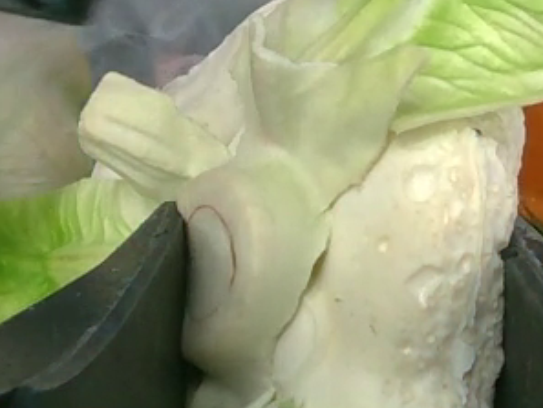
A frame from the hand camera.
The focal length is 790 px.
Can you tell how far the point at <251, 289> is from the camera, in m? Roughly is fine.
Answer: 0.12 metres.
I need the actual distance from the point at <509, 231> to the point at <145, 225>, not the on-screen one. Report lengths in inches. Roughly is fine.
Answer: 2 inches.
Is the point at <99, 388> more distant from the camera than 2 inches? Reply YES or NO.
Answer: YES.
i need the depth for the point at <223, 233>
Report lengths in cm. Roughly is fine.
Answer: 12 centimetres.
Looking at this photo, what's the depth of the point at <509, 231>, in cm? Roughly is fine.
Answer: 12 centimetres.
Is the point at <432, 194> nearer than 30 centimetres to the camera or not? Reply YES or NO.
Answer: YES.
